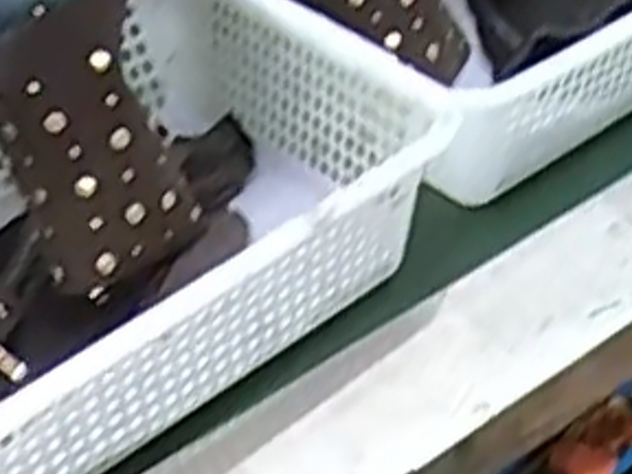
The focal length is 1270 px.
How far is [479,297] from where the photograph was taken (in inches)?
27.68

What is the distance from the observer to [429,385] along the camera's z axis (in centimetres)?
65.6

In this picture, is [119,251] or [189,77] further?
[189,77]

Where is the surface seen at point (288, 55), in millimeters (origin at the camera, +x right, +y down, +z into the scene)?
(-17, -115, 801)

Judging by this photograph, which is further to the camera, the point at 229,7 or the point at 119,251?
the point at 229,7

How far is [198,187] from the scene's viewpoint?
0.817 meters

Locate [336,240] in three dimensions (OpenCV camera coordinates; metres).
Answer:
(0.011, 0.002, 0.675)

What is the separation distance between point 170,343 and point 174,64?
291mm

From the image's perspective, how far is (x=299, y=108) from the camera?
0.805 m

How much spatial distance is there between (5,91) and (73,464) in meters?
0.208

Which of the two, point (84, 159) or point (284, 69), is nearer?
point (84, 159)

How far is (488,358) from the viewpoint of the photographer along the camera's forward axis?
0.663 metres

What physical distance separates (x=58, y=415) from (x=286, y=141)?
28.2cm

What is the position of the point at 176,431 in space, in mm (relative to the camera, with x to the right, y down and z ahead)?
(-73, 102, 677)

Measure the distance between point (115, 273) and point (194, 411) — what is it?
108 mm

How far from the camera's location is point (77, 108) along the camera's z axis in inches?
27.68

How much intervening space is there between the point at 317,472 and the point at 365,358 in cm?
8.0

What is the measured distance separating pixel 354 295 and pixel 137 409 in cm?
15.0

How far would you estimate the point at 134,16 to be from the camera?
2.756ft

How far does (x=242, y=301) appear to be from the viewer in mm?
653

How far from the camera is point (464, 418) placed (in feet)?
2.090
